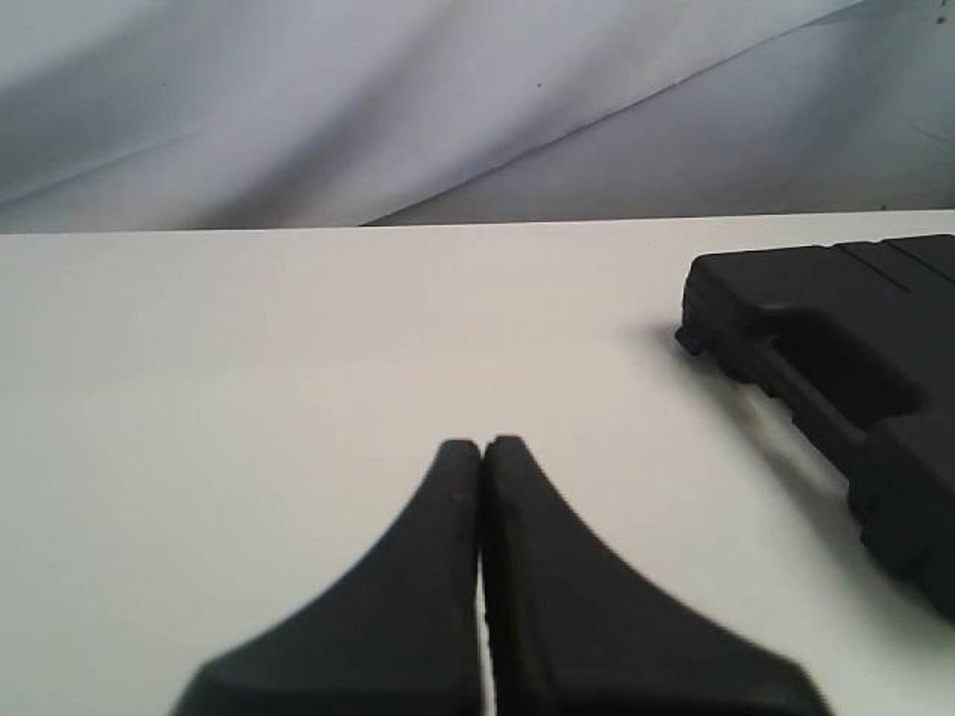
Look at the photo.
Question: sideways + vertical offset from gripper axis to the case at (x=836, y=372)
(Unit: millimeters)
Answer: 205 mm to the right, then 102 mm down

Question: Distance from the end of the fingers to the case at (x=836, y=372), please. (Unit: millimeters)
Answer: roughly 368 mm

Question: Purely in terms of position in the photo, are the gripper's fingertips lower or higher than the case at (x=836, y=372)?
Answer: lower

